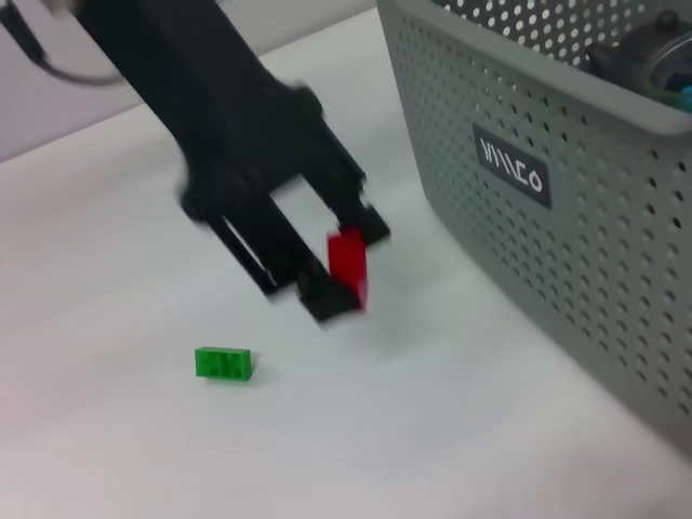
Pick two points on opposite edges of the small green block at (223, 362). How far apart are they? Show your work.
True size ≈ 1.7 cm
Opposite edges: (222, 378), (224, 348)
Apparent size = sqrt((224 - 222)^2 + (378 - 348)^2) = 30 px
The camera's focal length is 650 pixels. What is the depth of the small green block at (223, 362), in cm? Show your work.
Distance = focal length * true size / apparent size = 650 * 1.7 / 30 = 36.8 cm
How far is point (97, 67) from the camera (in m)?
0.687
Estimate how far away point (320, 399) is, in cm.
34.6
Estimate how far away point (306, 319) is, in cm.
39.5
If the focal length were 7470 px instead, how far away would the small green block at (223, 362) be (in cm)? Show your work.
Distance = focal length * true size / apparent size = 7470 * 1.7 / 30 = 423.3 cm
